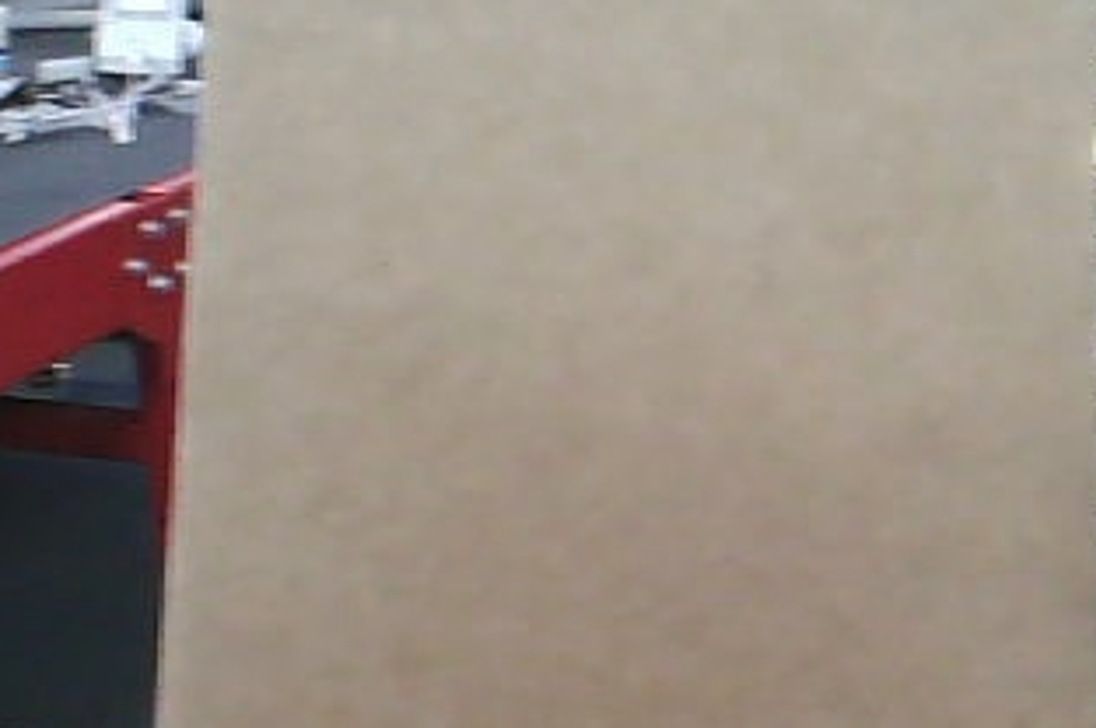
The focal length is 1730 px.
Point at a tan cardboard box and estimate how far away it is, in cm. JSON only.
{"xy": [642, 435], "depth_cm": 8.7}
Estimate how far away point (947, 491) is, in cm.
8.6
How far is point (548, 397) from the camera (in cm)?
8.7
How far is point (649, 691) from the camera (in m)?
0.087
